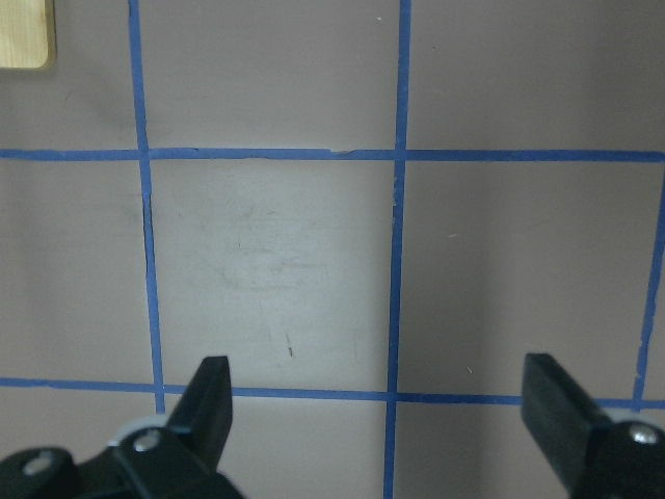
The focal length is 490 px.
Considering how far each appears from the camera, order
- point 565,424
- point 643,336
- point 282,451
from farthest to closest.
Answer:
1. point 282,451
2. point 643,336
3. point 565,424

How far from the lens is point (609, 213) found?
0.440 m

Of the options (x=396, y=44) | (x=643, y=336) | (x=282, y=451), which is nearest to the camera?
(x=396, y=44)

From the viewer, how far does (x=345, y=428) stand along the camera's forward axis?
49.6 cm

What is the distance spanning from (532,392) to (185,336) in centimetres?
41.0

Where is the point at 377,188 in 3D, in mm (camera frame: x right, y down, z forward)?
(34, -54, 448)

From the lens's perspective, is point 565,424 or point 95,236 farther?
point 95,236

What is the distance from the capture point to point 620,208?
0.439m

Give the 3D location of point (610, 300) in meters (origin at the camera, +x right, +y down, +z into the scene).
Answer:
(0.253, 0.050, 0.455)

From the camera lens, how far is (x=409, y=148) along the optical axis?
439mm

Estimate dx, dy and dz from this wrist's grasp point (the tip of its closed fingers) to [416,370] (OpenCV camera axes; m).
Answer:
(0.063, 0.082, 0.321)

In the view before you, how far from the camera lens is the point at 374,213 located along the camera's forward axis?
452 millimetres

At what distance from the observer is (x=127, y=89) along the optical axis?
0.443 meters

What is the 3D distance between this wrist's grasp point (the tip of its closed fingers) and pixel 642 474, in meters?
0.084

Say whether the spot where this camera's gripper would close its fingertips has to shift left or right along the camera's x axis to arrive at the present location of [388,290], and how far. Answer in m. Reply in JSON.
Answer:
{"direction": "right", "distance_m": 0.034}

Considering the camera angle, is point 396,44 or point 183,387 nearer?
point 396,44

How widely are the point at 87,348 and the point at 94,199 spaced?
0.154 m

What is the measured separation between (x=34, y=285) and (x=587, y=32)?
0.566m

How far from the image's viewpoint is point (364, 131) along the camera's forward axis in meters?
0.438

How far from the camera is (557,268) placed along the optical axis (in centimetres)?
45.3

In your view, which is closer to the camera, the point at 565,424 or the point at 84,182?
the point at 565,424

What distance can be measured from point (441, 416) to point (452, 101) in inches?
11.97

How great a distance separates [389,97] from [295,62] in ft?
0.289

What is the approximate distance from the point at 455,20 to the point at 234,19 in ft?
0.630

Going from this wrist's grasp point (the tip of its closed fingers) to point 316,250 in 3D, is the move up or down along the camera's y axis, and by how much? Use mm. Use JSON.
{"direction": "up", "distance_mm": 37}

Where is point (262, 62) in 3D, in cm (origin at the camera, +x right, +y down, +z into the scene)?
(-7.0, -16.4, 43.2)

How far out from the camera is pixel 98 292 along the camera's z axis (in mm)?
483
